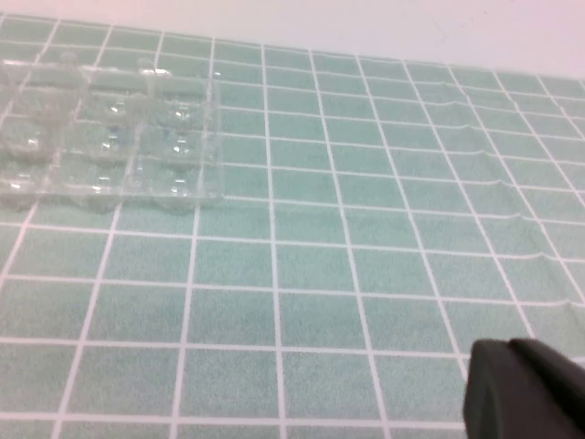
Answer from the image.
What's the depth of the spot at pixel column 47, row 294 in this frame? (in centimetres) 30.1 centimetres
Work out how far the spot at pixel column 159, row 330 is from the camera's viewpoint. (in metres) 0.295 metres
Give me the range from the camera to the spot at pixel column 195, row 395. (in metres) 0.271 metres
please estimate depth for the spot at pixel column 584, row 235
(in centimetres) 41.2 centimetres
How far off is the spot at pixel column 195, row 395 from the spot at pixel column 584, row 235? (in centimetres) 30.8 centimetres
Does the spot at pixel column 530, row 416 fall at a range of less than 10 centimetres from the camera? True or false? true
